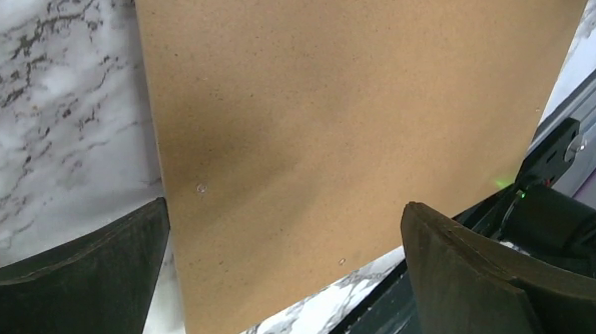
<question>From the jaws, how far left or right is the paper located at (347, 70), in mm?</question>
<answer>right: 25</answer>
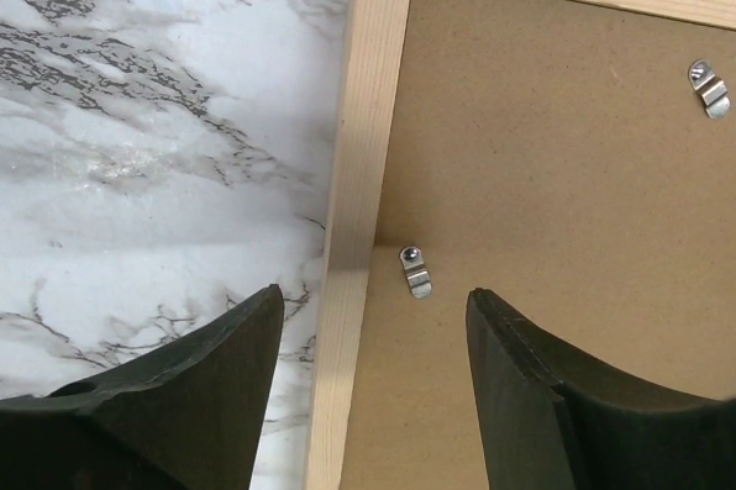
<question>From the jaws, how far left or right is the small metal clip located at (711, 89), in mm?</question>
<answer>right: 116</answer>
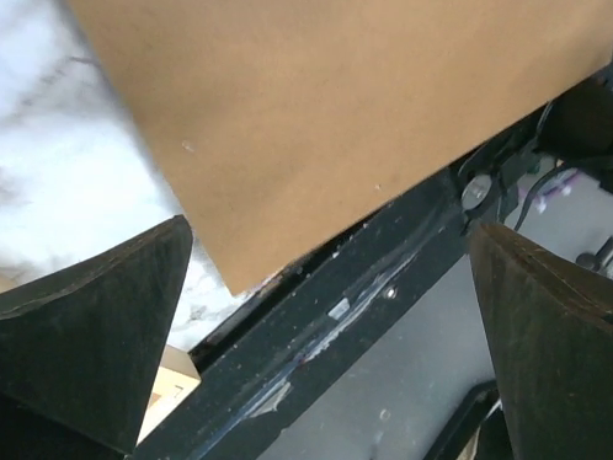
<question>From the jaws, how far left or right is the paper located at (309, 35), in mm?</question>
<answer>left: 12</answer>
